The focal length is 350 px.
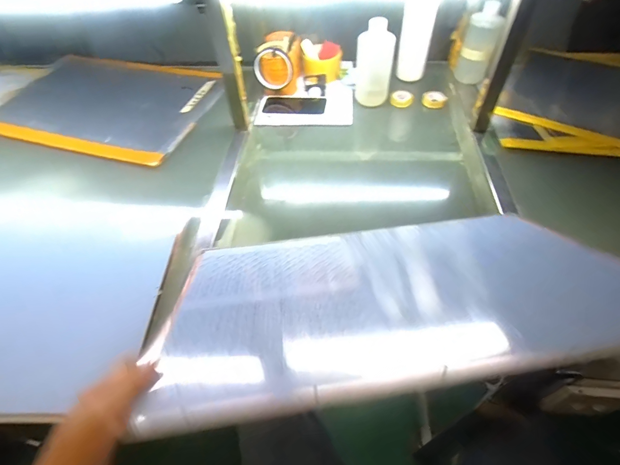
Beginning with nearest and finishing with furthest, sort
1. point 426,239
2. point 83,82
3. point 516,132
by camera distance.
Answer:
1. point 426,239
2. point 516,132
3. point 83,82

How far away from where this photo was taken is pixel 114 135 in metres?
0.787

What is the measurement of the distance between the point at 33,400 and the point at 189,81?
769 millimetres

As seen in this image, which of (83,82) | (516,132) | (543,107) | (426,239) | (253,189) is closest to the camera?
(426,239)

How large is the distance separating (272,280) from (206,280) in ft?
0.296

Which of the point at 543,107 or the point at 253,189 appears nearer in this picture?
the point at 253,189

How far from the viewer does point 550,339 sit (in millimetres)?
505

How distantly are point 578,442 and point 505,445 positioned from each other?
12.1 centimetres

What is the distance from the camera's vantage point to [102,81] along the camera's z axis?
36.71 inches

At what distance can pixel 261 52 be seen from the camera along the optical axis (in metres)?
0.773

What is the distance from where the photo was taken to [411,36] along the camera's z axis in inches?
31.59

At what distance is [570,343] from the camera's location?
0.490 meters

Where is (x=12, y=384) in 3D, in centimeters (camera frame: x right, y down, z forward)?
(-55.7, 28.5, 66.3)

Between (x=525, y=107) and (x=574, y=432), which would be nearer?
(x=574, y=432)

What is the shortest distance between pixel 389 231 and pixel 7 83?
104.9cm

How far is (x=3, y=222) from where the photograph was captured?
2.320 feet

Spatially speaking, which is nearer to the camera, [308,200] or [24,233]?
[24,233]

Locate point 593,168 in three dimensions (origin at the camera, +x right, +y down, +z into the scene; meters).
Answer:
(0.581, -0.130, 0.726)

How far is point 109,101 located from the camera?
0.882m

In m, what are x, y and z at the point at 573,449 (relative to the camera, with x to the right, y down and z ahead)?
(0.441, 0.363, 0.592)

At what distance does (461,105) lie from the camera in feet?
2.658

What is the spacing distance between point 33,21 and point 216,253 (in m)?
1.421

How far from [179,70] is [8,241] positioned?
563 millimetres
